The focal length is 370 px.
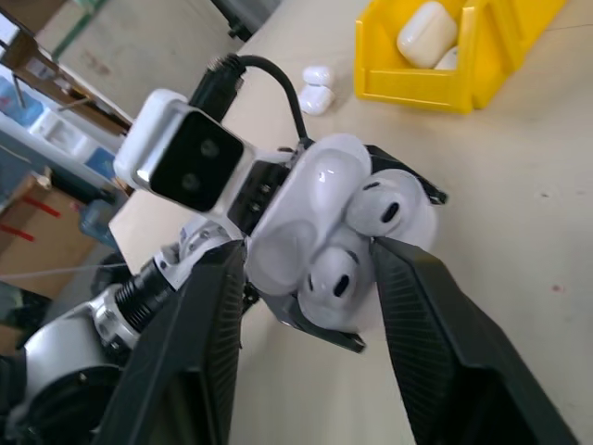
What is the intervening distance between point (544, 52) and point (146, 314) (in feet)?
1.175

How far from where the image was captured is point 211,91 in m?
0.184

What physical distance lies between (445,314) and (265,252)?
0.225ft

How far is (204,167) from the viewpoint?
0.553 ft

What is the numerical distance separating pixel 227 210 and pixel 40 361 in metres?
0.186

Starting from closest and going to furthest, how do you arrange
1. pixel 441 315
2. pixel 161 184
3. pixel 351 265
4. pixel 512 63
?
pixel 441 315, pixel 351 265, pixel 161 184, pixel 512 63

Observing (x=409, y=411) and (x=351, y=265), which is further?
(x=351, y=265)

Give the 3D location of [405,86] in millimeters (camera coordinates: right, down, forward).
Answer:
(94, -113, 301)

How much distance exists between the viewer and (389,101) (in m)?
0.322

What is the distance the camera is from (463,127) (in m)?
0.286

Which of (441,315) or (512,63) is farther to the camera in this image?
(512,63)

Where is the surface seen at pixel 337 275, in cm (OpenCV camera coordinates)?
(1.4, 1.7, 11.5)

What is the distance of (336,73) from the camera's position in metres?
0.484

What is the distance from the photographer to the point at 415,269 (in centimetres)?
7.4

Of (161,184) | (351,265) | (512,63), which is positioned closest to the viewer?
(351,265)

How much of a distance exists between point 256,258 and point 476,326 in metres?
0.074

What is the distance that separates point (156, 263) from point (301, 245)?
0.192 metres

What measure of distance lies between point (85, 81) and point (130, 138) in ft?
3.319

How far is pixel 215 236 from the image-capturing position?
256 millimetres

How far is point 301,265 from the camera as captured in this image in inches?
4.74

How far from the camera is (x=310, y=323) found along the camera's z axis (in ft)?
0.415

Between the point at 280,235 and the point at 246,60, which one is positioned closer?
the point at 280,235

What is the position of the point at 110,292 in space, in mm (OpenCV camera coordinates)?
(-143, 55, 287)
